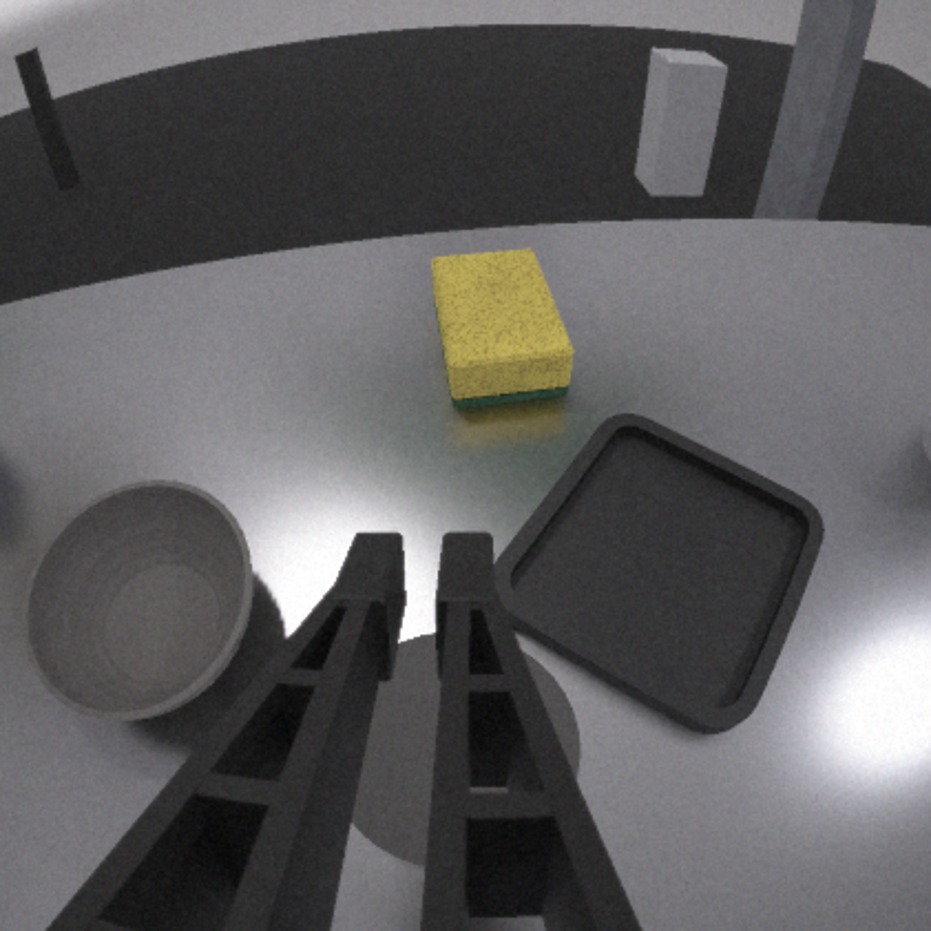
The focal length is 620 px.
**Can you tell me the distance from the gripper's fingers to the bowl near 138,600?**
about 194 mm

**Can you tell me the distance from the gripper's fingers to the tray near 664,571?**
about 168 mm

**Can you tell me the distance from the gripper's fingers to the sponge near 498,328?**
about 210 mm

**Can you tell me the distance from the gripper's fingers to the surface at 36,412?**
about 335 mm

